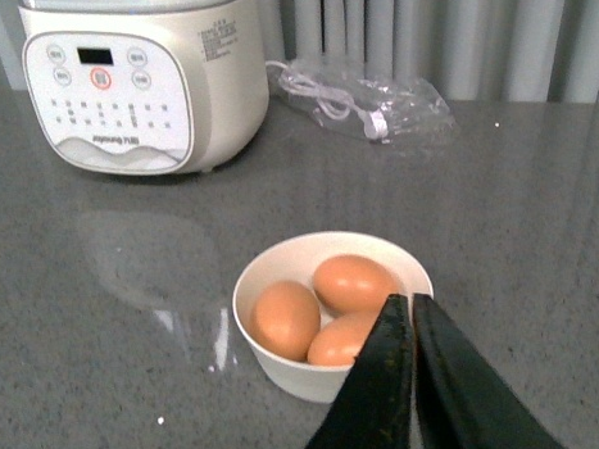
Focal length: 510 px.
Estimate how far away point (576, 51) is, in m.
0.690
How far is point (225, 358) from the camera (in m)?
0.318
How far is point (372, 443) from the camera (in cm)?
6.3
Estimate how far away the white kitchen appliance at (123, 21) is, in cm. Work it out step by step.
Physical size ≈ 20.2 cm
Edge pixels: (27, 34), (255, 4)
Apparent size = √((255 - 27)² + (34 - 4)²) = 230 px
Depth = focal length · physical size / apparent size = 510 · 20.2 / 230 = 44.8 cm
